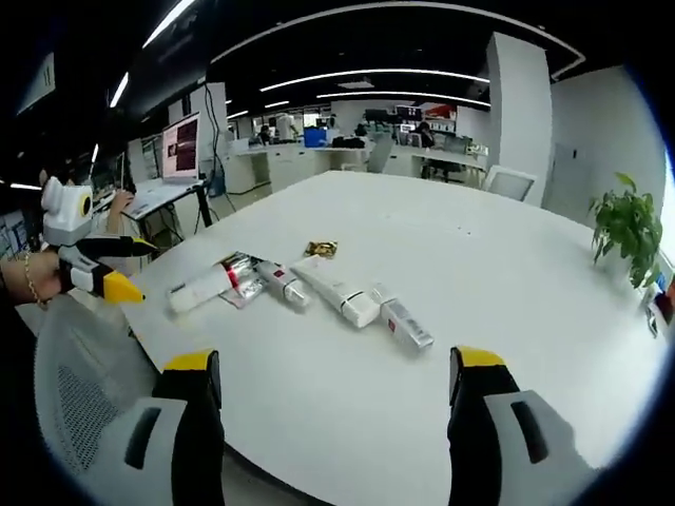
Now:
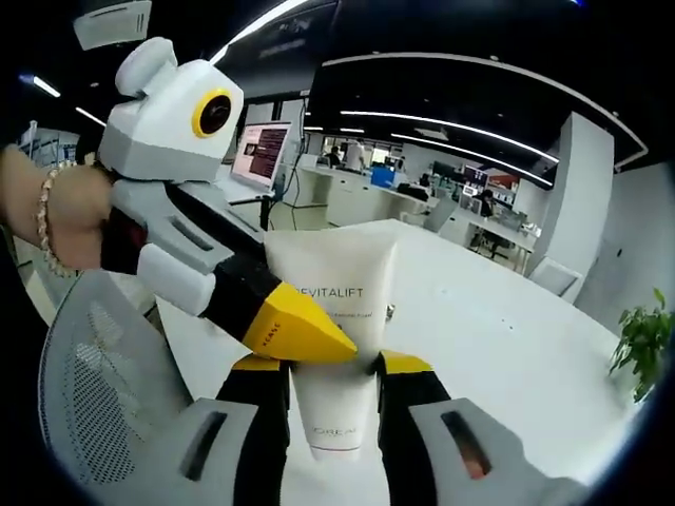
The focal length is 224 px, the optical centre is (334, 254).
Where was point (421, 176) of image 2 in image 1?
[356, 127]
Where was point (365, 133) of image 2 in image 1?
[290, 103]
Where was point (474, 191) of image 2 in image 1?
[411, 127]
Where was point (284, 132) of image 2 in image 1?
[195, 122]
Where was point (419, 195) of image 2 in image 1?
[355, 144]
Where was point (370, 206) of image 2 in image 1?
[310, 168]
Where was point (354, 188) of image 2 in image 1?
[291, 156]
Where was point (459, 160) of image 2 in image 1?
[390, 103]
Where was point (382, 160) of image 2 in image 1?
[313, 123]
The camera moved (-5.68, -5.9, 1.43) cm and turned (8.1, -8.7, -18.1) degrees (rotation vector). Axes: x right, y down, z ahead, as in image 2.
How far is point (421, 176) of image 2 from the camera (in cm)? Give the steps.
Match in image 1: (356, 127)
Lens distortion: too large to triangulate
Estimated depth ≈ 533.7 cm
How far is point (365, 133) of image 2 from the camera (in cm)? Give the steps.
Match in image 1: (290, 103)
Lens distortion: too large to triangulate
Estimated depth ≈ 525.4 cm
